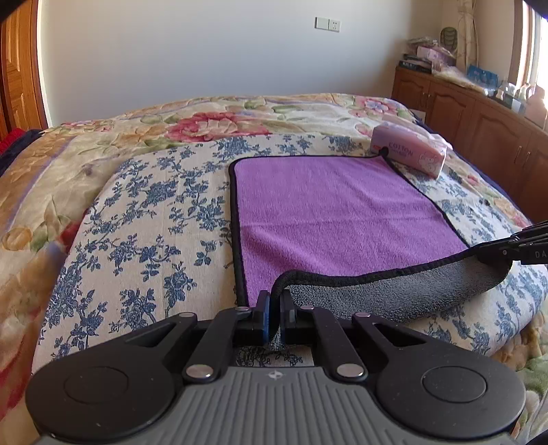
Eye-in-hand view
The pink tissue box at (x=409, y=149) lies at roughly 0.418 metres from the camera.
The purple towel at (x=329, y=212) lies at a distance from the wooden cabinet at (x=480, y=116) of about 1.300 metres.
From where the picture was taken, the floral quilt at (x=144, y=219) is about 0.274 metres away.
The wooden cabinet at (x=480, y=116) has a depth from the camera of 0.890 metres.
Measured in 3D, the distance from the pink tissue box at (x=409, y=149) to the floral quilt at (x=144, y=219) is 0.458 metres.
From where the picture was taken, the purple towel at (x=329, y=212) is about 0.289 metres away.
The surface at (x=397, y=47) has a depth from the camera of 1.301 metres.
Of the two, the surface at (x=247, y=183) and the surface at (x=479, y=281), the one nearest the camera is the surface at (x=479, y=281).
